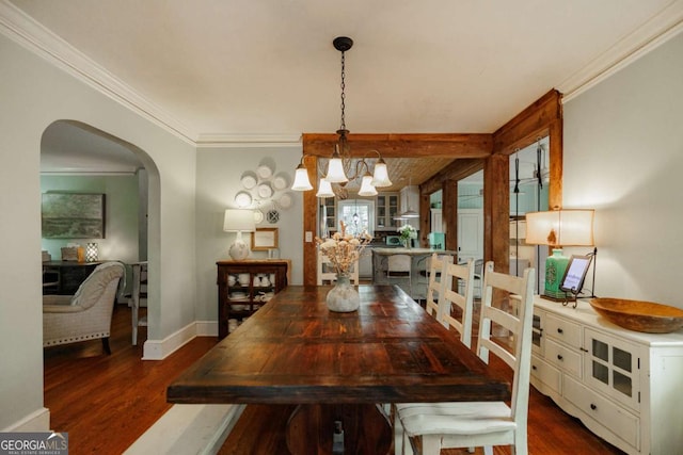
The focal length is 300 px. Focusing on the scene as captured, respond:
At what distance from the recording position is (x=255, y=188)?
12.2ft

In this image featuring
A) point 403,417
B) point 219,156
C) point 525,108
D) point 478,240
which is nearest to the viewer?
point 403,417

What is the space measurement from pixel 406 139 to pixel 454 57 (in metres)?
1.57

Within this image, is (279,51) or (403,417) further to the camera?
(279,51)

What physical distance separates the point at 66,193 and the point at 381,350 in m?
6.50

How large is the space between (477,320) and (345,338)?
3.48m

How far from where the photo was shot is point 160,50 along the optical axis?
2.01m

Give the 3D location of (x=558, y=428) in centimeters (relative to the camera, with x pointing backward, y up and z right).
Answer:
(-192, -127, 137)

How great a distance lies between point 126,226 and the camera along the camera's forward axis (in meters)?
5.42

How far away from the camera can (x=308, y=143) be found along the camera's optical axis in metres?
3.67

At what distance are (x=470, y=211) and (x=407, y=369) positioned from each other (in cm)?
688

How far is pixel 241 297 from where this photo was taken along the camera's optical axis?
340 cm

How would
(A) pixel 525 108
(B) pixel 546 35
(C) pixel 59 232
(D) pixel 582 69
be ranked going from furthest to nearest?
1. (C) pixel 59 232
2. (A) pixel 525 108
3. (D) pixel 582 69
4. (B) pixel 546 35

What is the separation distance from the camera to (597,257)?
7.36ft

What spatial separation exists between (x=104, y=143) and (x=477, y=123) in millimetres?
4688

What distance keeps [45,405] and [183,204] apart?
6.71ft

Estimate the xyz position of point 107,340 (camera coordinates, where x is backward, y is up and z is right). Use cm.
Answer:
(-317, -118, -244)

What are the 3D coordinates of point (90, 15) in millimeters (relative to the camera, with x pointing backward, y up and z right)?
(-1678, 1170, -1385)

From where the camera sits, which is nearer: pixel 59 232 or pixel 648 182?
pixel 648 182

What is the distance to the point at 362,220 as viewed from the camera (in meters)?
8.70

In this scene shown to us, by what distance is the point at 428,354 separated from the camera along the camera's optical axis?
3.87ft

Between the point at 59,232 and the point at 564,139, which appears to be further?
the point at 59,232

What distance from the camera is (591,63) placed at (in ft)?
7.09
